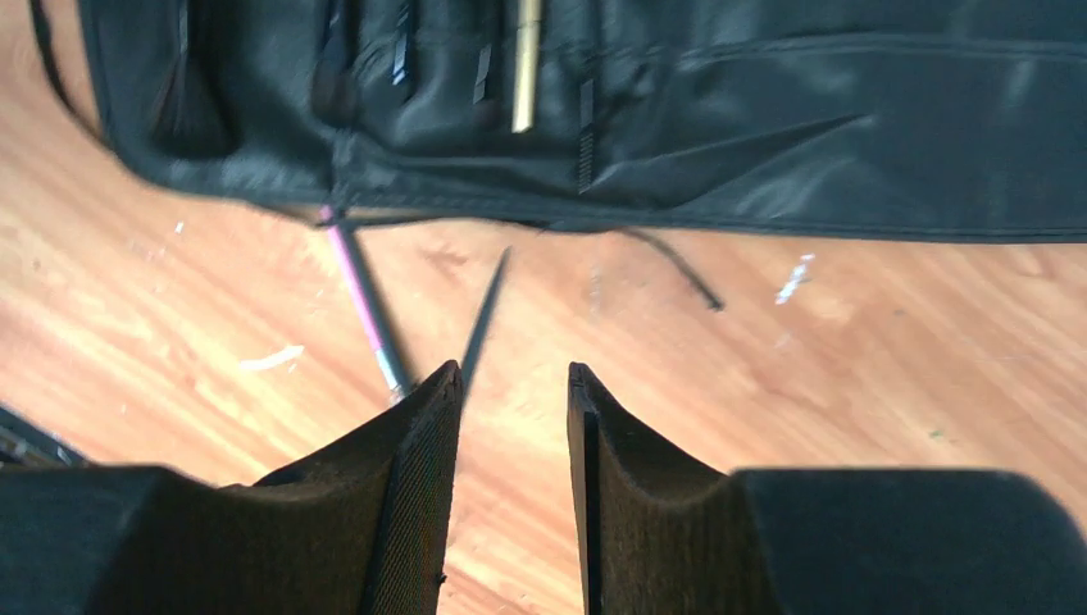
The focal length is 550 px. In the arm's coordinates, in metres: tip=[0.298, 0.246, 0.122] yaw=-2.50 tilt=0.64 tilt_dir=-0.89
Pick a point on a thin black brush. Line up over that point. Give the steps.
Thin black brush: at (190, 128)
Going straight down, the gripper lands at: (533, 293)
Error right in the image ~ -0.147 m
Error up in the image ~ 0.074 m
Image right, in the arm's axes = (cos(yaw), sin(yaw)) = (cos(-2.50), sin(-2.50)) = (-0.801, -0.598)
Image up, in the arm's axes = (-sin(yaw), cos(yaw)) = (0.598, -0.801)
Move = error right * image right + error up * image up = -0.147 * (-0.801, -0.598) + 0.074 * (0.598, -0.801) = (0.162, 0.029) m
Target = tip + move = (0.298, 0.246) + (0.162, 0.029) = (0.460, 0.275) m
Length of the move = sqrt(0.162**2 + 0.029**2) = 0.165 m
Lined up before the move (within 0.02 m)? 0.165 >= 0.02, so no
